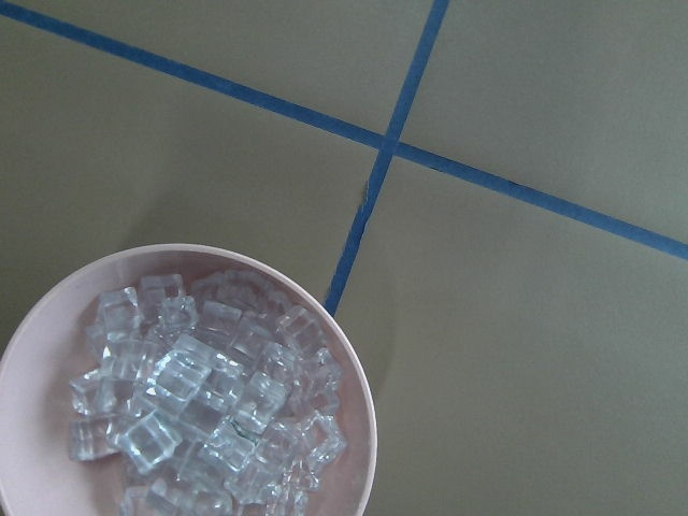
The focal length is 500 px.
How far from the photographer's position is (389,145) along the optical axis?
34.4 cm

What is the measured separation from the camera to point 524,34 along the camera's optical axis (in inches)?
13.42

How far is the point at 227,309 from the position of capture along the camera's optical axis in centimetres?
30.0

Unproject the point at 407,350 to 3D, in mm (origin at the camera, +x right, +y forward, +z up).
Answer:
(44, 347, -66)

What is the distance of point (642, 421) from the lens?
0.346 meters

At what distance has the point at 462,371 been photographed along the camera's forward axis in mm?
347

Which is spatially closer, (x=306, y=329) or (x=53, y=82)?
(x=306, y=329)

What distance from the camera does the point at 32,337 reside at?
0.263 metres

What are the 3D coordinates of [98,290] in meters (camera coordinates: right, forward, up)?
(-0.140, 0.282, -0.020)

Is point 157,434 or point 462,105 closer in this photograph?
point 157,434

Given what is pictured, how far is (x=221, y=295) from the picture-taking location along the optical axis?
0.302 meters

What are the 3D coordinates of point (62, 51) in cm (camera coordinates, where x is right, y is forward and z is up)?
(-19.8, 34.7, 14.4)

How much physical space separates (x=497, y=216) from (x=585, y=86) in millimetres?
107

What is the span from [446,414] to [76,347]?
24.5cm

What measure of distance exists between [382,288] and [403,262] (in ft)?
0.077

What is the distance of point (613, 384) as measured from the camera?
0.345 meters

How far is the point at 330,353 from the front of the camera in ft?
0.999

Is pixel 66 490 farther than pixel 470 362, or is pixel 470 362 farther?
pixel 470 362

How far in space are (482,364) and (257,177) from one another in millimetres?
204

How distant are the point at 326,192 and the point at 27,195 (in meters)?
0.211

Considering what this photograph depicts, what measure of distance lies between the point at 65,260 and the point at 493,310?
11.92 inches
